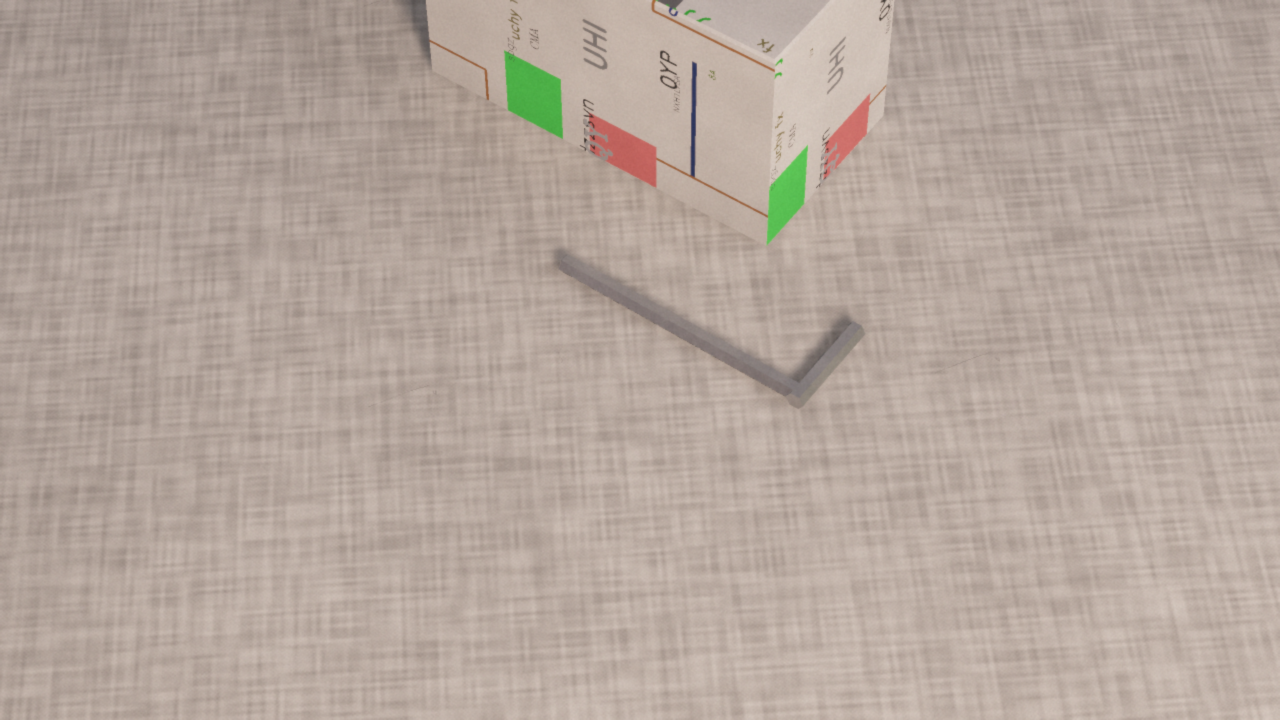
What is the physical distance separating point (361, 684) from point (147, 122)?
0.213 m

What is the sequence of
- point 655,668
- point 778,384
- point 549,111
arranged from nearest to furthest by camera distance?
point 655,668
point 778,384
point 549,111

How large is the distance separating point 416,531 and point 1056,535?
0.563 feet

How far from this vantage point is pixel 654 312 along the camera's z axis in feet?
2.526

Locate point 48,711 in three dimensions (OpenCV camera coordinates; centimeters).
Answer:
(-15.1, 9.0, 69.6)

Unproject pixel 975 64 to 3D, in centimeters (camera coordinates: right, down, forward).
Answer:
(10.3, -9.1, 83.7)

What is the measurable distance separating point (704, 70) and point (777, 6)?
1.07 inches

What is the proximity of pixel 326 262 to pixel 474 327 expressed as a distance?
0.165ft

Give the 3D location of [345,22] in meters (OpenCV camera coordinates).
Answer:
(-0.092, -0.105, 0.849)

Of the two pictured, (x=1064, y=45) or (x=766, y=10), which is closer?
(x=766, y=10)

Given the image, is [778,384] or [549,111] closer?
[778,384]

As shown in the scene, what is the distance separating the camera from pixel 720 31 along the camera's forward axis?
0.738 metres

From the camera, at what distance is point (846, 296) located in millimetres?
780

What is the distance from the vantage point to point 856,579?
2.361ft

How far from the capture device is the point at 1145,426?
0.750m

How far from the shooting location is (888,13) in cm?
78.6

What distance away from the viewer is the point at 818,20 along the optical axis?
743mm

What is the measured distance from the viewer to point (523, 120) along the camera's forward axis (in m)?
0.823

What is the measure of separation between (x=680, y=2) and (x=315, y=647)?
0.659ft

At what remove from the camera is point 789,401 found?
755 mm

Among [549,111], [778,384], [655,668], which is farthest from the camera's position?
[549,111]

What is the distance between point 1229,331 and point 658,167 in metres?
0.171
